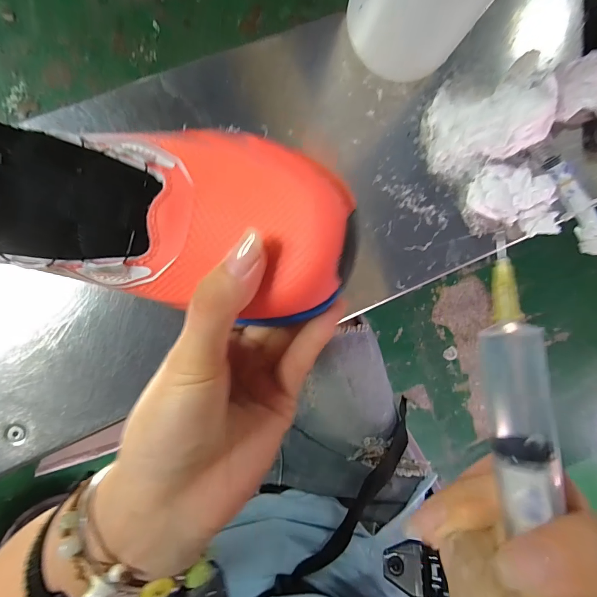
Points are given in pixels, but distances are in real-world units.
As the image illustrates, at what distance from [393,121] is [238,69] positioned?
13.4cm

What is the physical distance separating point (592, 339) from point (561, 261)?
0.923 feet

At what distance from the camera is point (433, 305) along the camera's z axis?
1068 mm

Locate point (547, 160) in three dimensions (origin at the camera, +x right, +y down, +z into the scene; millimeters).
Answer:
(210, -116, 281)

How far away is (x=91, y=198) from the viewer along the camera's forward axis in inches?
4.95

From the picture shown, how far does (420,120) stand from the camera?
28.6 cm

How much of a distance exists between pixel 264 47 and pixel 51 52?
0.17m

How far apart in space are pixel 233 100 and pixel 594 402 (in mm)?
1499

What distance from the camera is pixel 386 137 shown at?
0.928 feet

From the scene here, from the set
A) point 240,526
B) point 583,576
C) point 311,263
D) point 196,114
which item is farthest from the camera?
point 240,526

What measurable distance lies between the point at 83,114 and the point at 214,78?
0.10 meters

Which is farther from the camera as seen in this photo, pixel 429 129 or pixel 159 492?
pixel 429 129

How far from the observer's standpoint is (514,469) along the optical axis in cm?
9.8

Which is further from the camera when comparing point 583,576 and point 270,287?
point 270,287

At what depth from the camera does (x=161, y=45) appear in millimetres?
287

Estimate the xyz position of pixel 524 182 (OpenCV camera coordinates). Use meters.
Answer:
(0.192, -0.099, 0.283)

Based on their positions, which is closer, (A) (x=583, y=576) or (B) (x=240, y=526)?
(A) (x=583, y=576)

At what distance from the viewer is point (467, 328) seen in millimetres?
1087

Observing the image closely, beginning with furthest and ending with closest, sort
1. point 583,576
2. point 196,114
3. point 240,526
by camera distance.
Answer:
point 240,526 > point 196,114 > point 583,576

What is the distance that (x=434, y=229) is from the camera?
0.951 feet

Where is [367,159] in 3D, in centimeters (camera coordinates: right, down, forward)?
(5.8, -11.6, 28.0)

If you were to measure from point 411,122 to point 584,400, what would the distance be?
1.37 metres

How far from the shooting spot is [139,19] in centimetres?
28.2
